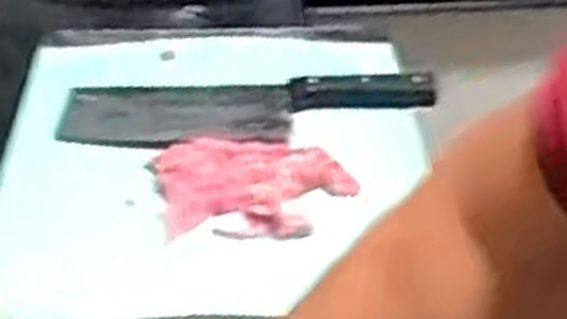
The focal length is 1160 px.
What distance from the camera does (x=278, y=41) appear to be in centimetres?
96.2

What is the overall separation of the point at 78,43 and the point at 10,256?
30.1 centimetres

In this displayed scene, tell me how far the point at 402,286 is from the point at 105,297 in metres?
0.375

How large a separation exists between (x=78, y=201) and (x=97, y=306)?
88mm

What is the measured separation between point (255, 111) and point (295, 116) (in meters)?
0.031

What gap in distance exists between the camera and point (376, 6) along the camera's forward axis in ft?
3.754

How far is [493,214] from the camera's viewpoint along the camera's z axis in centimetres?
36.8

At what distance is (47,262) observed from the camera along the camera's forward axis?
2.346ft

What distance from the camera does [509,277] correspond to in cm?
36.7

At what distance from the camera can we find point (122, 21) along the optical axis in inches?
39.59

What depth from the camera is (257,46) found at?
96.2cm

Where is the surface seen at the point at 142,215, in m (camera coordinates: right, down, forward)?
(-0.093, 0.037, 0.762)

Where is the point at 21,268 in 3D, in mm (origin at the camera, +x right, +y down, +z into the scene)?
(-160, 66, 707)

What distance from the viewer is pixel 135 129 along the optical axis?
844mm

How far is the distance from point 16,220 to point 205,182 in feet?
0.414

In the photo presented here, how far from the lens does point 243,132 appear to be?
32.43 inches

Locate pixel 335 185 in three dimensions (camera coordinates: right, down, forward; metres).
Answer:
(0.035, 0.017, 0.778)

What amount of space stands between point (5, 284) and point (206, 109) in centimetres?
22.7
